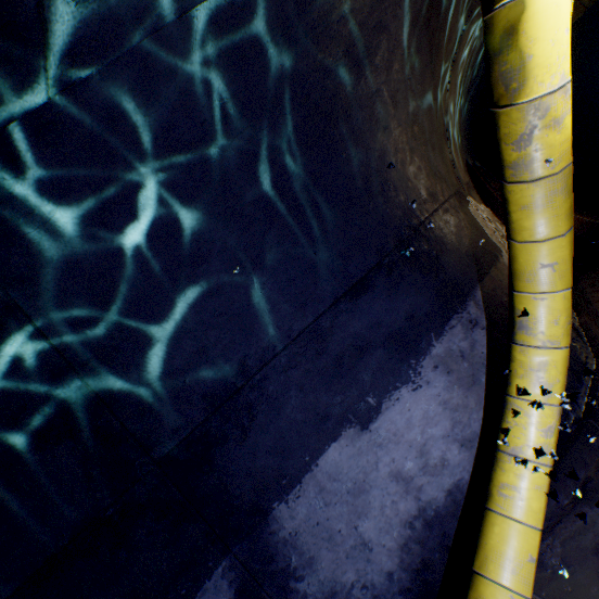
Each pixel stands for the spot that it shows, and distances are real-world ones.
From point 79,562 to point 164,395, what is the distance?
1254mm

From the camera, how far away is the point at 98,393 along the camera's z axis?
2.55 metres

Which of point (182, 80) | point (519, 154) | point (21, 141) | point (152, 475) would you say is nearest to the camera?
point (21, 141)

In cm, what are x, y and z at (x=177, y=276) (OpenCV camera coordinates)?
(-93, -17, 264)

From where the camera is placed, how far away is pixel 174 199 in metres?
2.41

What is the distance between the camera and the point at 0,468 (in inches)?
86.8

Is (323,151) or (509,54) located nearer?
(509,54)

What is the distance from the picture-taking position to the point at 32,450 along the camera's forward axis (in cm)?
231

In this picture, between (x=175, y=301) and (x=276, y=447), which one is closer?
(x=175, y=301)

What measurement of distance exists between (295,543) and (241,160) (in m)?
3.12

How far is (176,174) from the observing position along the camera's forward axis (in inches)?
92.0

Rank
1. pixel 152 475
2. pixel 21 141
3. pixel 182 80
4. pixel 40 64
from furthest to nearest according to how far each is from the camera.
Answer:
pixel 152 475, pixel 182 80, pixel 21 141, pixel 40 64

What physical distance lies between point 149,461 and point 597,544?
369 centimetres

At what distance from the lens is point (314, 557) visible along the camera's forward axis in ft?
9.40

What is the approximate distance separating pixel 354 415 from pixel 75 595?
2449mm

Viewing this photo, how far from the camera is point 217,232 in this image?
2710 millimetres

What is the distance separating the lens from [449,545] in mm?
3063

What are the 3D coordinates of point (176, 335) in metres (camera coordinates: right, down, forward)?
(-0.98, 0.30, 2.75)

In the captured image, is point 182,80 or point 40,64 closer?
point 40,64

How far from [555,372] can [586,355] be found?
5.80 ft

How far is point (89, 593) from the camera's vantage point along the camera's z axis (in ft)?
7.72

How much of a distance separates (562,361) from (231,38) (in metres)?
3.29

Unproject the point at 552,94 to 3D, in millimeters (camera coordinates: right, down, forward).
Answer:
(1483, -1192, 2101)
